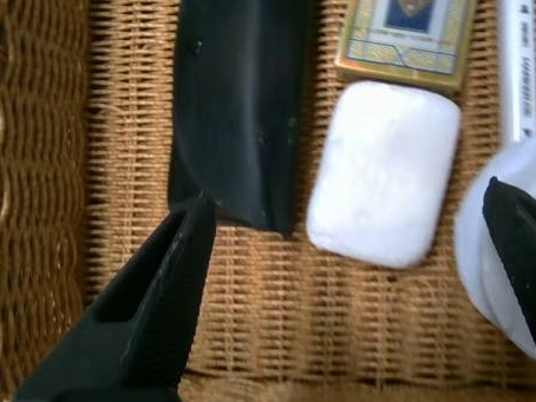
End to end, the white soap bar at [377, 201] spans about nine centimetres.
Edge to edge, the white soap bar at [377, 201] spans six centimetres.
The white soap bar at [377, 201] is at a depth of eighteen centimetres.
